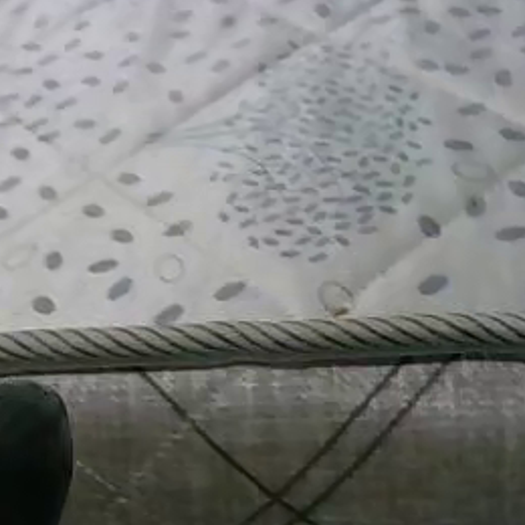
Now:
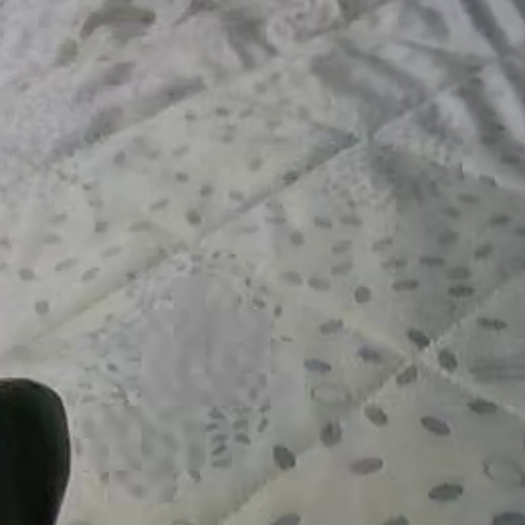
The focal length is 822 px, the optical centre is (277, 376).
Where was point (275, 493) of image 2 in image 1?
[422, 257]
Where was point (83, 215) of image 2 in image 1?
[209, 11]
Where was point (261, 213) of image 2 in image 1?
[393, 4]
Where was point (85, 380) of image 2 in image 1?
[225, 160]
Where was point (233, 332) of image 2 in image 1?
[370, 115]
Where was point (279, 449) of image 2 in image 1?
[424, 219]
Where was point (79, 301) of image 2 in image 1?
[213, 90]
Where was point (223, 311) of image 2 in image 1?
[359, 97]
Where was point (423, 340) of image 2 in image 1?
out of view
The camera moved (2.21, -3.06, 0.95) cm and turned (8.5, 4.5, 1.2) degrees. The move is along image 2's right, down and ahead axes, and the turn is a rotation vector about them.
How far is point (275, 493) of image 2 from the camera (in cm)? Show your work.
In image 1: (422, 257)
Lens distortion: small
Corrected for the turn = (422, 257) rotated by (-8.5, -4.5, -1.2) degrees = (354, 378)
Parallax in y = 378 - 493 = -115 px
Pixels from centre = 378 - 376 = 2 px
Depth = (focal length * move down - pixels from centre * move ahead) / parallax = (822 * (-3.06) - 2 * 0.95) / (-115) = (-2515.32 - 1.9) / (-115) = -2517.22 / (-115) = 21.9 cm
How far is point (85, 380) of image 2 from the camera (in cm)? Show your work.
In image 1: (225, 160)
Lens distortion: small
Corrected for the turn = (225, 160) rotated by (-8.5, -4.5, -1.2) degrees = (159, 287)
Parallax in y = 287 - 380 = -93 px
Pixels from centre = 287 - 376 = -89 px
Depth = (focal length * move down - pixels from centre * move ahead) / parallax = (822 * (-3.06) - (-89) * 0.95) / (-93) = (-2515.32 - (-84.55)) / (-93) = -2430.77 / (-93) = 26.1 cm
